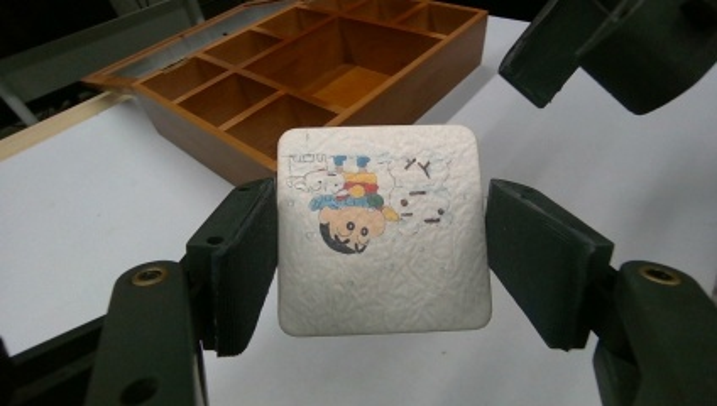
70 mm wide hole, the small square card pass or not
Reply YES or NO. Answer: YES
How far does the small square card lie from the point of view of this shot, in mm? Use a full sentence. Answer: From where the picture was taken, the small square card is about 92 mm away.
